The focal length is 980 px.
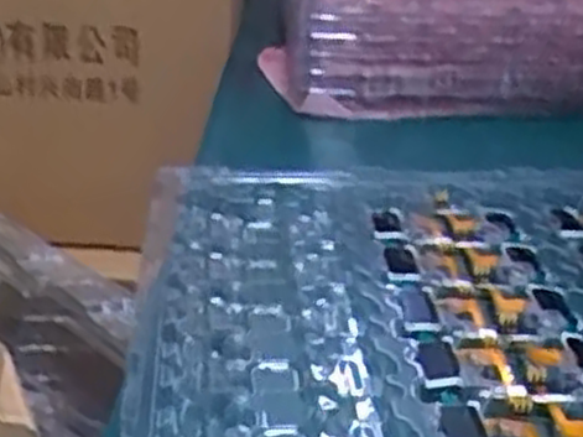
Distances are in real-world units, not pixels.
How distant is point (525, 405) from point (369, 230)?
0.164 metres

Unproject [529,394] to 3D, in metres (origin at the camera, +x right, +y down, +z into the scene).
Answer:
(0.091, 0.067, 0.371)

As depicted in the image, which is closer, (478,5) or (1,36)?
(478,5)

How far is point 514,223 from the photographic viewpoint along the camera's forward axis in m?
0.521

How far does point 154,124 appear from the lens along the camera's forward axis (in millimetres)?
830

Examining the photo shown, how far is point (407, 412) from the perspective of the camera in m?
0.354

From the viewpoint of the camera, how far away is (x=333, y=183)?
547 mm

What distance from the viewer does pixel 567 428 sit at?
13.75 inches

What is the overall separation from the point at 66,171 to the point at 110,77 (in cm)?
8.7

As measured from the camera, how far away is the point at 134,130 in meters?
0.833

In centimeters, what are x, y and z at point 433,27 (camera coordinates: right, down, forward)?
(9.8, -13.1, 69.1)

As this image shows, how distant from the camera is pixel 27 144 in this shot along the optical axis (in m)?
0.831

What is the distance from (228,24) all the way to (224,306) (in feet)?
1.447

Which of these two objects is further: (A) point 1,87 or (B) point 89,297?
(A) point 1,87

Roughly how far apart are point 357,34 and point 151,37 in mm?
216

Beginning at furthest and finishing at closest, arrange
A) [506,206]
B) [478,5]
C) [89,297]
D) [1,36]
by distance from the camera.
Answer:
[1,36], [478,5], [89,297], [506,206]

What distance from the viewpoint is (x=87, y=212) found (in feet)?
2.711

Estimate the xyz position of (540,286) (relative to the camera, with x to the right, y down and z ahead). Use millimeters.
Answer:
(114, 31, 448)

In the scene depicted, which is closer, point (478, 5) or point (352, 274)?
point (352, 274)

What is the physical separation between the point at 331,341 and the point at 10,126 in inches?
20.22

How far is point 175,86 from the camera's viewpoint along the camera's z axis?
82.4 cm

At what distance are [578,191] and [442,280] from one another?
139mm

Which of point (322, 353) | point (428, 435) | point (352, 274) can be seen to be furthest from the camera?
point (352, 274)
